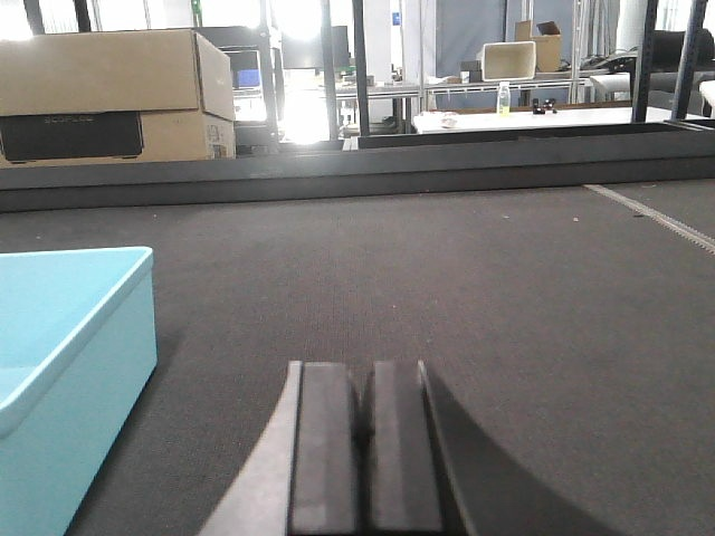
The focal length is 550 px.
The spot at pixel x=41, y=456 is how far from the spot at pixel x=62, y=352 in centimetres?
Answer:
5.0 cm
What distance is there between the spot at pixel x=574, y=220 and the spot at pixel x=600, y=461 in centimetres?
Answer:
51.3 cm
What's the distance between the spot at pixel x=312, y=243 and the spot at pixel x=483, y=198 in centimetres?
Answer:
34.2 cm
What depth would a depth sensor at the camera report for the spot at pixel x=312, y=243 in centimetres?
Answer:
74.6 cm
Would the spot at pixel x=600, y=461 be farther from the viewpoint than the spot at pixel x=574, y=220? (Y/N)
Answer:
N
